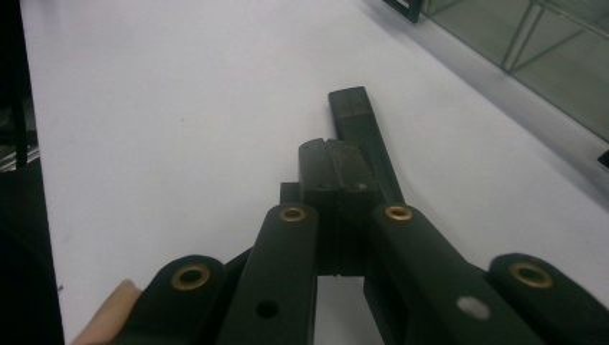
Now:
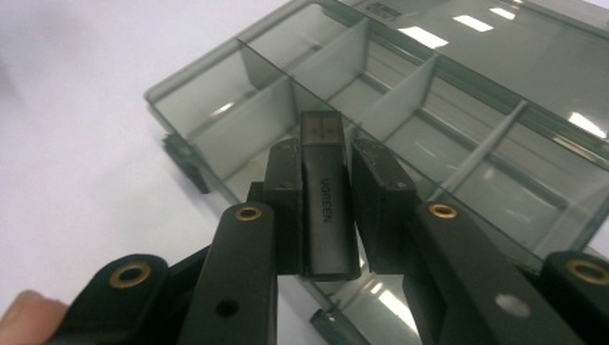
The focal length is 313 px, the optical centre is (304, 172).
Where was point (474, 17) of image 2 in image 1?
out of view
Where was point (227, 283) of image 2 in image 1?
on the gripper
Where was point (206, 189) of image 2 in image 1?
[416, 14]
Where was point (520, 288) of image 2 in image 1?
on the gripper
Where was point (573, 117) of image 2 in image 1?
out of view
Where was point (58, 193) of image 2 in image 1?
[229, 22]
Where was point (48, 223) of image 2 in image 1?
[220, 46]
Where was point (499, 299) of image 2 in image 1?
on the gripper
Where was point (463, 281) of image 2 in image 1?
on the gripper
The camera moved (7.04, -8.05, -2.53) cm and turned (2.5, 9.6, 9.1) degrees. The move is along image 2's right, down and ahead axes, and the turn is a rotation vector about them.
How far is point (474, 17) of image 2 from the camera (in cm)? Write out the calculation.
Match in image 1: out of view, so can't triangulate
Depth ≈ 23.8 cm
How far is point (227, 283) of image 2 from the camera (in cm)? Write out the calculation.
Match in image 1: it moves with the camera, so can't triangulate
Depth ≈ 5.3 cm
